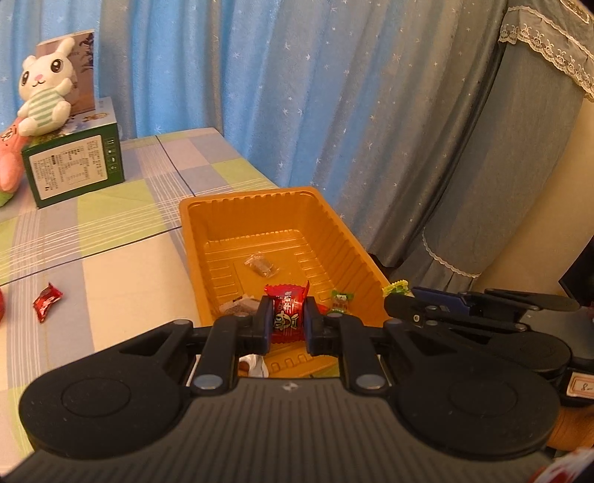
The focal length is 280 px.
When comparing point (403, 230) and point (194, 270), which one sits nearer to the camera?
point (194, 270)

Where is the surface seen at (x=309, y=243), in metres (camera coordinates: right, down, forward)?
(0.031, 0.014, 0.437)

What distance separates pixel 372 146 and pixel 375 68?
317 mm

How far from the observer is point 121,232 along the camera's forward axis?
38.2cm

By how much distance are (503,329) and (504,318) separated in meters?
0.052

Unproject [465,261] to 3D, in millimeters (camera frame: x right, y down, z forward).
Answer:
(772, 118, 1038)

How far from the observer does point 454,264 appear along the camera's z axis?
1072mm

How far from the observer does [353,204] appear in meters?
1.204

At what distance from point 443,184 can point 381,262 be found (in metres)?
0.593

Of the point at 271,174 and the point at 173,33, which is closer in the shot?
the point at 173,33

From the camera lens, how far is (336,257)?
0.381 meters

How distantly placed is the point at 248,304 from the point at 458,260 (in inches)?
42.93

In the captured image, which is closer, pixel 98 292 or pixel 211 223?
pixel 98 292

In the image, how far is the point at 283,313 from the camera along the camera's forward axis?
138mm

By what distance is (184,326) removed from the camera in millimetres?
91

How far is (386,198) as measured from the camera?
1.114m

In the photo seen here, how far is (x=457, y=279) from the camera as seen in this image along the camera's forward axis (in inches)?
42.87
